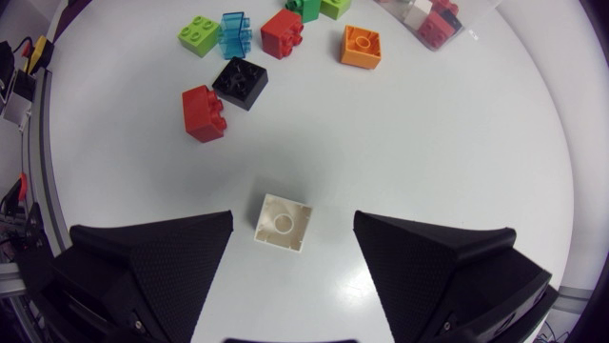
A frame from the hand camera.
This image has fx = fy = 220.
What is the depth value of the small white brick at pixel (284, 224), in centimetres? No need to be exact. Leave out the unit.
14
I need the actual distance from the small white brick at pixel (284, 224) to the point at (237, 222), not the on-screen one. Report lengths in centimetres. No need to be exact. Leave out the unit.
4
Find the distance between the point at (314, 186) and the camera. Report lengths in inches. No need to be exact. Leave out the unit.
6
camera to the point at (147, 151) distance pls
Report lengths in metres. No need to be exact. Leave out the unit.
0.16
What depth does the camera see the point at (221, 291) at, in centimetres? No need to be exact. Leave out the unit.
14
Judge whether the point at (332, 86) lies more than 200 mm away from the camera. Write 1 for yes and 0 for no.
0
